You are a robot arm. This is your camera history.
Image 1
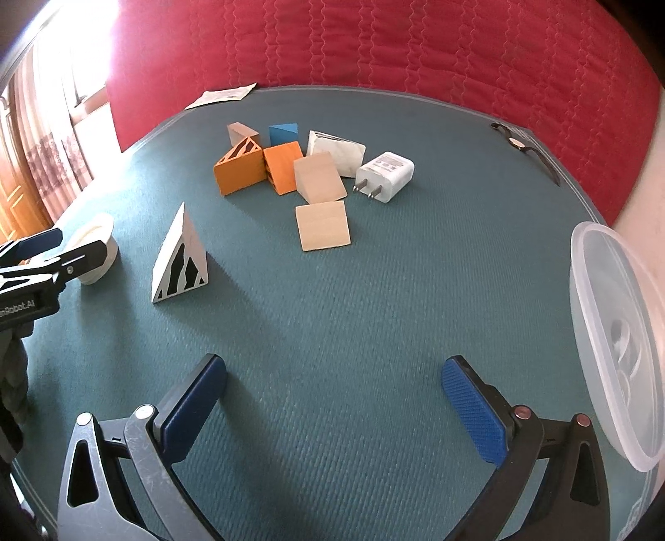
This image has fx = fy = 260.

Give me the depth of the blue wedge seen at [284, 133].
210 mm
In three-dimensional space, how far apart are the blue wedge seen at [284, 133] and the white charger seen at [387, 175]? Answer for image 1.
112 mm
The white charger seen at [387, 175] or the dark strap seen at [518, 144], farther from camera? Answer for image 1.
the dark strap
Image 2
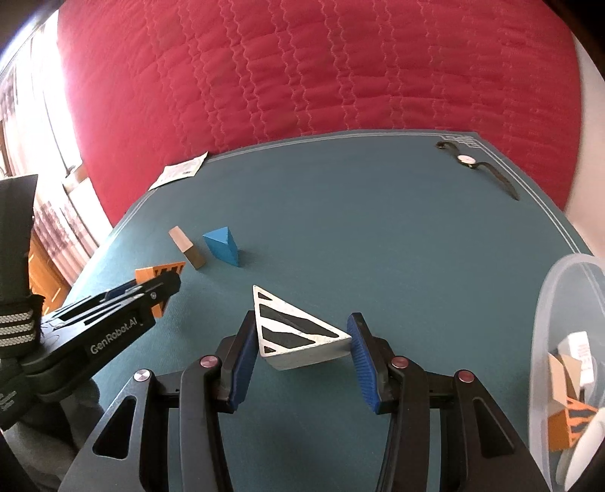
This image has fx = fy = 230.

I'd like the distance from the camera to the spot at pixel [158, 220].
326 mm
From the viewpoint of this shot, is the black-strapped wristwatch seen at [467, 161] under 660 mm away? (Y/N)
Y
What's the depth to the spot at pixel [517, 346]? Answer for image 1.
117 mm
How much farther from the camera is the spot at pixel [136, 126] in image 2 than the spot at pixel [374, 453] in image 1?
350 mm
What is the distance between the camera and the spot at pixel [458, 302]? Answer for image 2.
141 mm
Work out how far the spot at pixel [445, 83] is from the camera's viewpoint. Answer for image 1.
378 mm
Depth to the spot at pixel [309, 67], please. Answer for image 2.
350 mm
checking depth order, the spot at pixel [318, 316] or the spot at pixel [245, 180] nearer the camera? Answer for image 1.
the spot at pixel [318, 316]
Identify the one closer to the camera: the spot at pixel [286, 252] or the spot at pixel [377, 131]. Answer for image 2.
the spot at pixel [286, 252]
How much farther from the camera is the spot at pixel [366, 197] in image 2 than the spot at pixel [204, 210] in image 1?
66 mm
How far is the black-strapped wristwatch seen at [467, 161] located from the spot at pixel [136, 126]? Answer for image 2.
751 mm
